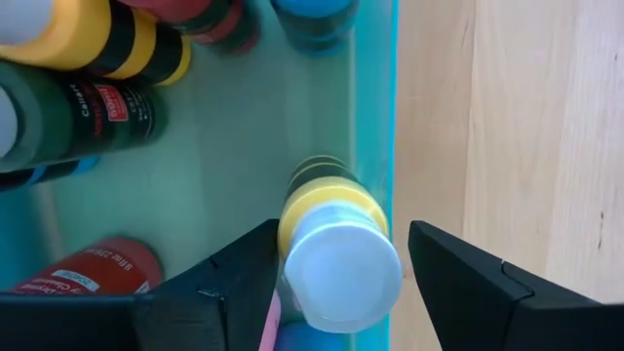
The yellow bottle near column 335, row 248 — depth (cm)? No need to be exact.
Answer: 7 centimetres
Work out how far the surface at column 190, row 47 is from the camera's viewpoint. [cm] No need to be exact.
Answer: 15 centimetres
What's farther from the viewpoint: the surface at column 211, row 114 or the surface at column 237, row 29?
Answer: the surface at column 211, row 114
